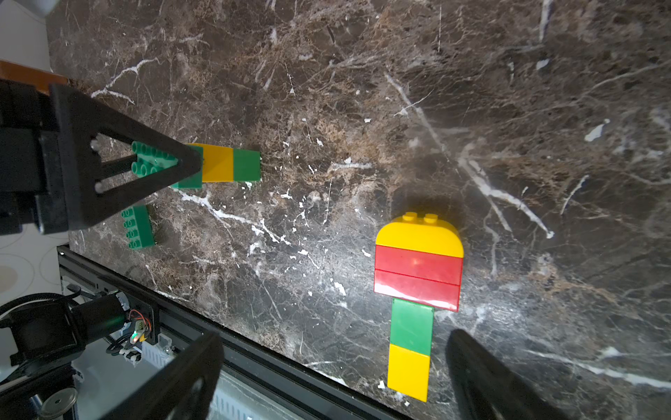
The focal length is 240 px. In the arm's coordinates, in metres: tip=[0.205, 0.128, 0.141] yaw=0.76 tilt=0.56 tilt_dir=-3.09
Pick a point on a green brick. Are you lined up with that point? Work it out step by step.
Green brick: pixel (411, 315)
Where the gripper would land: (391, 264)
Error right in the picture ≈ 0.016 m
Error up in the picture ≈ -0.037 m
Picture right, in the arm's axes = (cos(yaw), sin(yaw)) = (cos(0.76), sin(0.76)) = (0.725, 0.689)
Picture up, in the arm's axes = (-sin(yaw), cos(yaw)) = (-0.689, 0.725)
Move = error right × picture right + error up × picture up = 0.016 × (0.725, 0.689) + (-0.037) × (-0.689, 0.725) = (0.037, -0.016) m
Target = tip + move = (0.205, 0.128) + (0.037, -0.016) = (0.242, 0.112) m
Length of the move = √(0.037² + (-0.016)²) = 0.040 m
Lined up (within 0.02 m)? 0.040 ≥ 0.02, so no
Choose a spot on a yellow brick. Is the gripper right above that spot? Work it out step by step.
Yellow brick: pixel (409, 363)
Where the gripper would land: (391, 264)
Error right in the picture ≈ 0.016 m
Error up in the picture ≈ -0.076 m
Picture right, in the arm's axes = (cos(yaw), sin(yaw)) = (cos(0.76), sin(0.76)) = (0.725, 0.689)
Picture up, in the arm's axes = (-sin(yaw), cos(yaw)) = (-0.689, 0.725)
Move = error right × picture right + error up × picture up = 0.016 × (0.725, 0.689) + (-0.076) × (-0.689, 0.725) = (0.064, -0.044) m
Target = tip + move = (0.205, 0.128) + (0.064, -0.044) = (0.269, 0.084) m
Length of the move = √(0.064² + (-0.044)²) = 0.078 m
Lined up (within 0.02 m)? 0.078 ≥ 0.02, so no
